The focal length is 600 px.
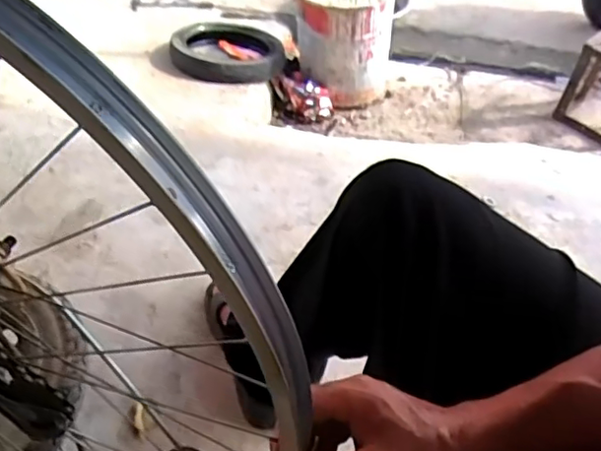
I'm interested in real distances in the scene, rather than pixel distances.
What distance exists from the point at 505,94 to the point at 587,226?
0.936m

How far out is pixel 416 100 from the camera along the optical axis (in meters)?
1.979

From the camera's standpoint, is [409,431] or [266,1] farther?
[266,1]

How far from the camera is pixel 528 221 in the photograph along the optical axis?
3.995 ft

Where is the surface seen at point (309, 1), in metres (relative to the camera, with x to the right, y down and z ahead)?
(0.026, -0.625, 1.674)

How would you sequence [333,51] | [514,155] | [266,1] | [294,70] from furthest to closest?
[266,1] > [294,70] > [333,51] > [514,155]

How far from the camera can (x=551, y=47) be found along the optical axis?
2.300 meters

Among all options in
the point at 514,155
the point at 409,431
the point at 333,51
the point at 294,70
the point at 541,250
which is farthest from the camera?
the point at 294,70

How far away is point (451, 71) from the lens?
2116mm

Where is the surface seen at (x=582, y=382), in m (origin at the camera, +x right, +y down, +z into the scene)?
(0.188, 0.105, 0.400)

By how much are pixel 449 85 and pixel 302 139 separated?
75.4 cm

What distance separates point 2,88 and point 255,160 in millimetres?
707

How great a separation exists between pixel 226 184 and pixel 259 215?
137mm

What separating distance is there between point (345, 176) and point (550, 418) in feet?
3.095

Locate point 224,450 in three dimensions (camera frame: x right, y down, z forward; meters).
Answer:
(-0.111, 0.327, 0.873)

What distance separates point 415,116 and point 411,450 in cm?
167.4

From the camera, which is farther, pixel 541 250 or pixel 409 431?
pixel 541 250

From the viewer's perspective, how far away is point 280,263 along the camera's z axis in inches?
45.22

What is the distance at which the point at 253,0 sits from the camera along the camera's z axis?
2.457m

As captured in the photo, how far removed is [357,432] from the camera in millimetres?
403

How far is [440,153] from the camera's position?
4.654ft

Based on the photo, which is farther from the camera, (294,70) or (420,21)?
(420,21)

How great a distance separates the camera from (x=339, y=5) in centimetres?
167.8
